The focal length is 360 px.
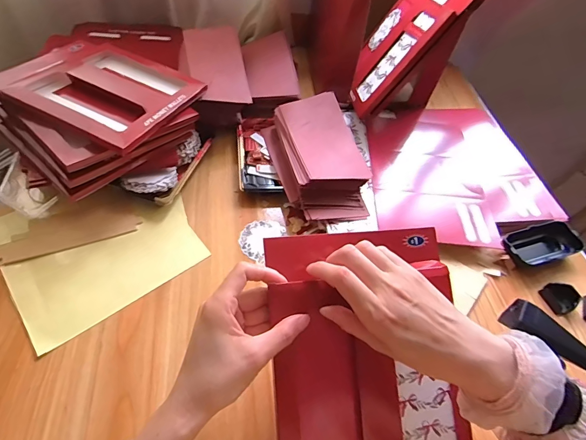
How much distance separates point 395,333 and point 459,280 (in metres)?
0.25

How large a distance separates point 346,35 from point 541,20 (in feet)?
2.80

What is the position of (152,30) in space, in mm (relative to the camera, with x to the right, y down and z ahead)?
(-294, -393, 721)

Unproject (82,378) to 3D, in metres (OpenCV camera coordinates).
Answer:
(-0.225, 0.169, 0.365)

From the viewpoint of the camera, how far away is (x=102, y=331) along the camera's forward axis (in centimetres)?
39.3

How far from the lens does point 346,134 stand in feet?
1.83

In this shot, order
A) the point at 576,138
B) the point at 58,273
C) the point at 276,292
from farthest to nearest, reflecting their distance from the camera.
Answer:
1. the point at 576,138
2. the point at 58,273
3. the point at 276,292

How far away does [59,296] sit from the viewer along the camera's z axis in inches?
16.21

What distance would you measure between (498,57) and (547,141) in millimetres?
332

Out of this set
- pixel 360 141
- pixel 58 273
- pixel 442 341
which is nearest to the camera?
pixel 442 341

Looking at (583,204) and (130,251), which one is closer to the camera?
(130,251)

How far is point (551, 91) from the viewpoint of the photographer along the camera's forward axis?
1.22 m

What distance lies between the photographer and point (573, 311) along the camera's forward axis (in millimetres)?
495

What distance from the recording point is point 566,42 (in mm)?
1101

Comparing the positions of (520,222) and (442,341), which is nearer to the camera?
(442,341)

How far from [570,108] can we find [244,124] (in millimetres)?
1148

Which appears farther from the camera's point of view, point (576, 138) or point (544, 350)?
point (576, 138)

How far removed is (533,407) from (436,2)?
54.5 cm

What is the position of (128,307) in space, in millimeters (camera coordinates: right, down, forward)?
(-199, 105, 416)

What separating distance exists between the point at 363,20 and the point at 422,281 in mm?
414

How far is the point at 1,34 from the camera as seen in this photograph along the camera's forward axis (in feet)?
2.29

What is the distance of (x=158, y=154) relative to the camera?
1.654 ft

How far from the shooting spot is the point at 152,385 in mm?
373
